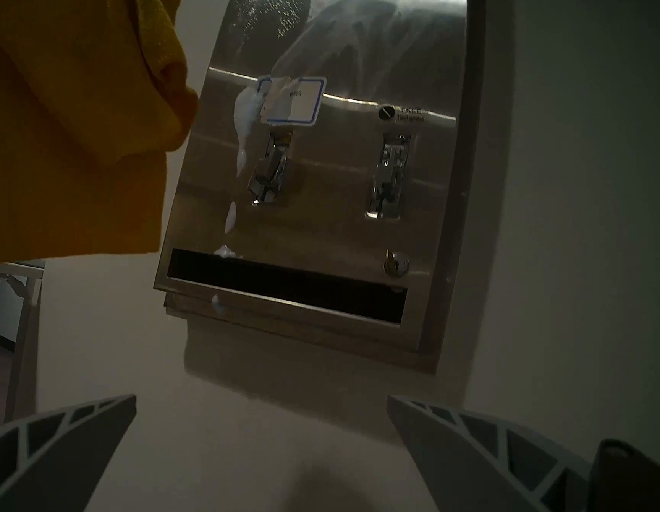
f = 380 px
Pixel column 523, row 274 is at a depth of 37.3 cm.
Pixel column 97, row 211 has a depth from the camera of 23.0 cm.
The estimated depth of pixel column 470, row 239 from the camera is 39.2 cm.
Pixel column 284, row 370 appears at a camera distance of 40.2 cm.
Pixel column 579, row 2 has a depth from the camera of 41.6 cm.
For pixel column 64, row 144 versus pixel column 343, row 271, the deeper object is pixel column 343, row 271.
